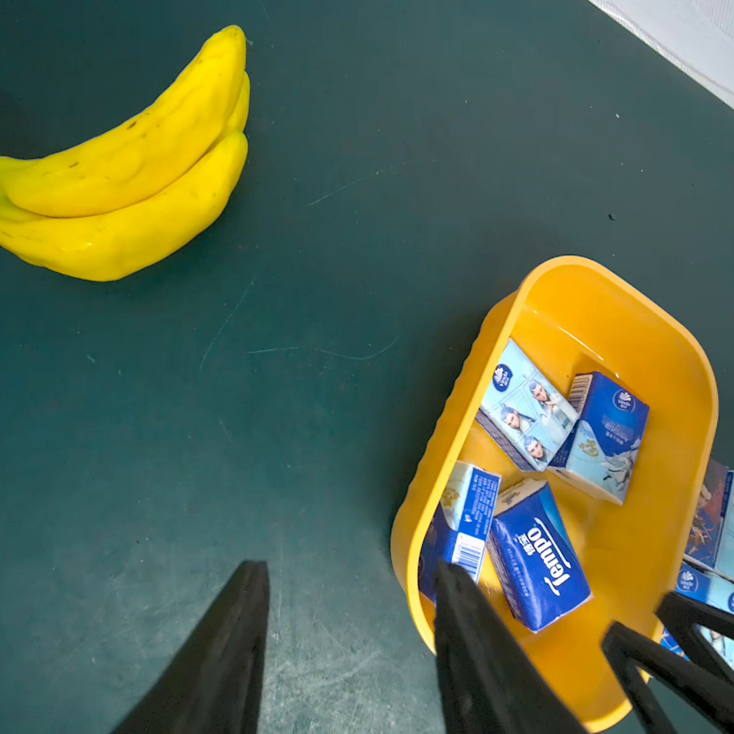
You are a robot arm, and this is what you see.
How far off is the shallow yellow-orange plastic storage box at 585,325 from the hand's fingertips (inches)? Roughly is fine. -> 12 in from the fingertips.
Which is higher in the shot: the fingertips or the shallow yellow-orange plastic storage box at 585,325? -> The shallow yellow-orange plastic storage box at 585,325 is higher in the shot.
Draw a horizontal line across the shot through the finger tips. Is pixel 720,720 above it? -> No.
